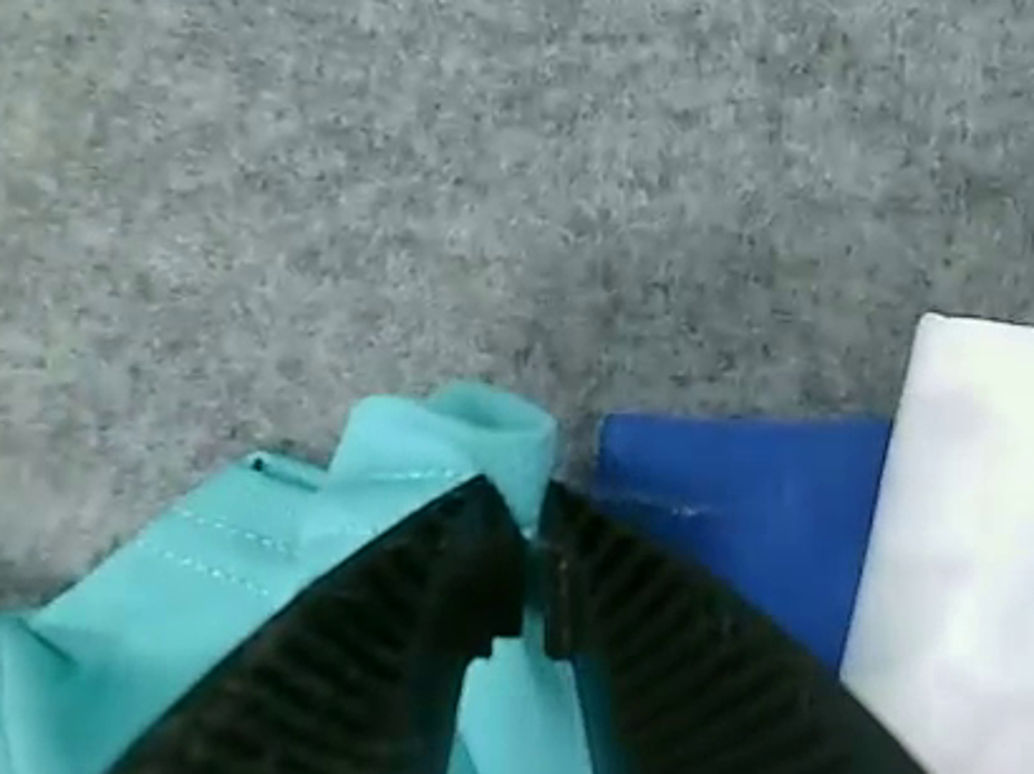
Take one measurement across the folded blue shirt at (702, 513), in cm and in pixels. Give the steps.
True span ≈ 4.0 cm
Opposite edges: (594, 491), (865, 546)
Span in pixels = √((865 - 594)² + (546 - 491)²) = 277 px
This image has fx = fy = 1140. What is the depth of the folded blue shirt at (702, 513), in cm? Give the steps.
Distance from the camera = focal length × true span / span in pixels = 1140 × 4.0 / 277 = 16.5 cm
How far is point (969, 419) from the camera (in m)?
0.159
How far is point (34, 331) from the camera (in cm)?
17.3
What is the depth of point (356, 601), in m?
0.110
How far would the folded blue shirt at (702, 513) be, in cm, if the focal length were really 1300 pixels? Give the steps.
Distance from the camera = focal length × true span / span in pixels = 1300 × 4.0 / 277 = 18.8 cm
